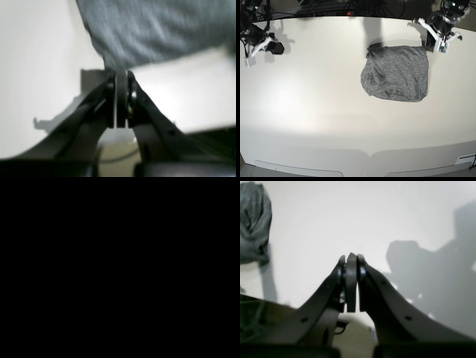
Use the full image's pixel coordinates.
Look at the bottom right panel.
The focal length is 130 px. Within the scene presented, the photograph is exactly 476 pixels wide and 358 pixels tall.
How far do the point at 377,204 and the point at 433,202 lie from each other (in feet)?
0.258

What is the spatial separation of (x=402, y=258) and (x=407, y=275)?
27mm

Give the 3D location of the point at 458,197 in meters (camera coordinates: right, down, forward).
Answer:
(0.130, -0.093, 0.176)

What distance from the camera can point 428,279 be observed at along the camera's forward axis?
0.195 metres

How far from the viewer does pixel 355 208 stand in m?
0.229

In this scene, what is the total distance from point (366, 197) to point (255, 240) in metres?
0.268

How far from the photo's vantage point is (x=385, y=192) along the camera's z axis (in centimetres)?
21.3

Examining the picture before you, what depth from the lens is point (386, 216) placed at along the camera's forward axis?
8.38 inches

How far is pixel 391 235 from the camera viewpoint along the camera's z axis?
0.691ft

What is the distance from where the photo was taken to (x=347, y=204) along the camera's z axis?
234 millimetres

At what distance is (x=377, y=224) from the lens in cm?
21.7

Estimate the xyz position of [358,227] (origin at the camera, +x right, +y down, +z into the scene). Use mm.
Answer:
(1, -71, 228)

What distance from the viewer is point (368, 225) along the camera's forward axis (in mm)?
223

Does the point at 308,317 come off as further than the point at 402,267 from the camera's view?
No

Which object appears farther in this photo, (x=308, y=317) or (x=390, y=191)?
(x=390, y=191)

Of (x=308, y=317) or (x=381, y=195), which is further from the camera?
(x=381, y=195)

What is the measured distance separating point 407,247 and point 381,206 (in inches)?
3.05
